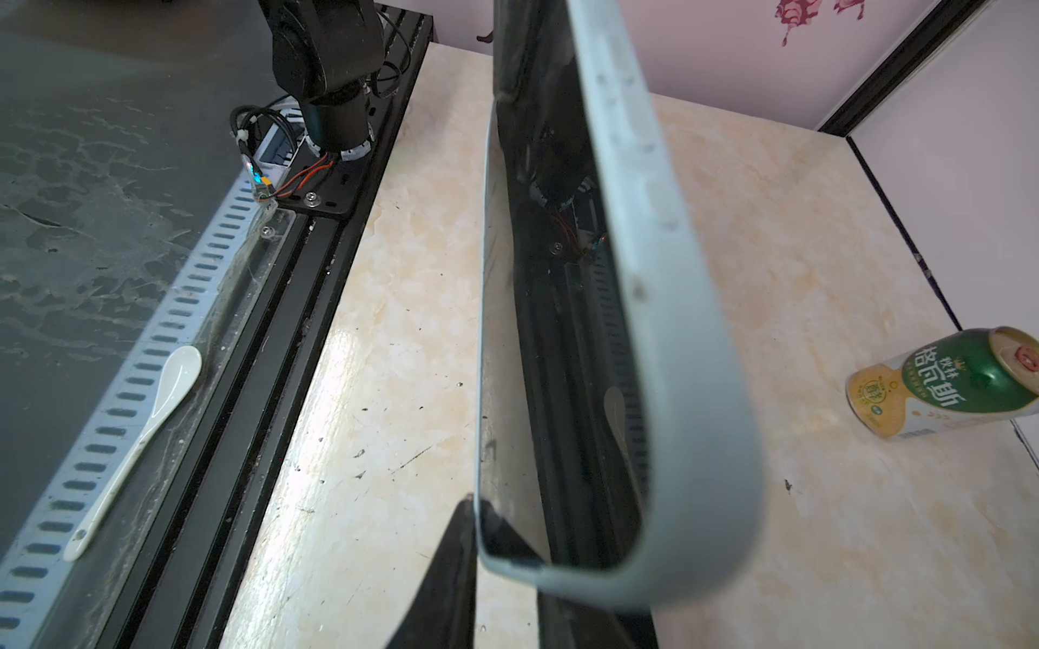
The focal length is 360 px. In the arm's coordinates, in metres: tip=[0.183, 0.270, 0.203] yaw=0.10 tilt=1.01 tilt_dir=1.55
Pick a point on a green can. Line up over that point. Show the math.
Green can: at (925, 379)
Where the gripper would land: (500, 515)
Gap right in the picture ≈ 0.379 m
Gap up in the picture ≈ 0.099 m
Picture right, in the arm's axes = (cos(yaw), sin(yaw)) = (cos(0.10), sin(0.10)) = (0.995, 0.100)
Picture up, in the arm's axes = (-sin(yaw), cos(yaw)) = (-0.100, 0.995)
Move = gap right × picture right + gap up × picture up = 0.379 × (0.995, 0.100) + 0.099 × (-0.100, 0.995) = (0.367, 0.136) m
Goal = tip + move = (0.183, 0.270) + (0.367, 0.136) = (0.550, 0.406) m
Distance to move = √(0.367² + 0.136²) = 0.391 m
Lined up to begin with (within 0.02 m)? 0.391 ≥ 0.02, so no
